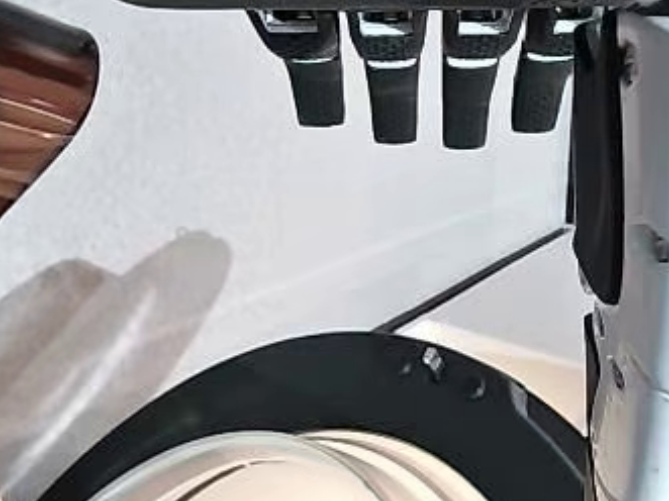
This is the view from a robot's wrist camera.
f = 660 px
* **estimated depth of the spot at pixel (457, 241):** 1.223 meters.
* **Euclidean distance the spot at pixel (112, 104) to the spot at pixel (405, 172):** 0.511 meters.
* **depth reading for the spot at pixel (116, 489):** 0.329 meters.
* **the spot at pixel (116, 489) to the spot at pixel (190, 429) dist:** 0.098 meters.
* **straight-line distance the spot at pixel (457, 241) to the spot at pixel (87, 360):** 0.729 meters.
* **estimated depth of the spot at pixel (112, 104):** 0.625 meters.
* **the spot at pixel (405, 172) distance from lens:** 1.028 meters.
